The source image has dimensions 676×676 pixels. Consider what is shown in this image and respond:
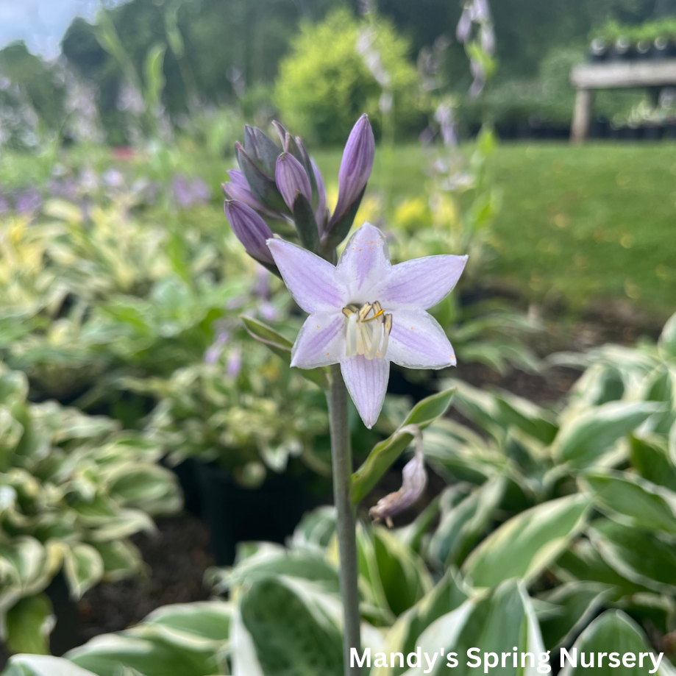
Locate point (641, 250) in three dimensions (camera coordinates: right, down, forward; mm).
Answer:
(2139, -616, 3559)

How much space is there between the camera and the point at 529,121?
35.6 feet

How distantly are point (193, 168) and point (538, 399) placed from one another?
4.27 metres

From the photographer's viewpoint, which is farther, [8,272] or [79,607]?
[8,272]

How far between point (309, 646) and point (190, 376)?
1.17 m

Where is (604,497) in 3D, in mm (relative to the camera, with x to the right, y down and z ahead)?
(564, 338, 1070)

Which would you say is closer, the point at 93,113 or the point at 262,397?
the point at 262,397

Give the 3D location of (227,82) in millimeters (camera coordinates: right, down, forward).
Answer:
(-2499, -5781, 11445)

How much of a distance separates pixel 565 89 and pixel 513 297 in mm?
10943

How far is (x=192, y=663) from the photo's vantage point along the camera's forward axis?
3.24 ft

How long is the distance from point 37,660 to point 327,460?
1040mm

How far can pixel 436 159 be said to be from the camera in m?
3.56

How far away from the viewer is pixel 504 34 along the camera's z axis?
13.5 m

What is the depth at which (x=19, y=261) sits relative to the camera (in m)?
2.70

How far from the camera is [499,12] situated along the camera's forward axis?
1333cm

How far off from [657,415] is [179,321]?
1.64 m

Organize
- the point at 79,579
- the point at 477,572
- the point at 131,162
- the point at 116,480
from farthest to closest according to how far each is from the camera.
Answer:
the point at 131,162, the point at 116,480, the point at 79,579, the point at 477,572

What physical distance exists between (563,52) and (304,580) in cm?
1464

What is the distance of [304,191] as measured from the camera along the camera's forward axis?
0.48 meters

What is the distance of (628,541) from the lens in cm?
112

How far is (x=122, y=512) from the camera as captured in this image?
1.60 meters

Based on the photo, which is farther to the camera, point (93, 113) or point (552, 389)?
point (93, 113)

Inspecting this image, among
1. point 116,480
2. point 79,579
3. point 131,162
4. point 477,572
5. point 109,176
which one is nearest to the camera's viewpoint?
point 477,572
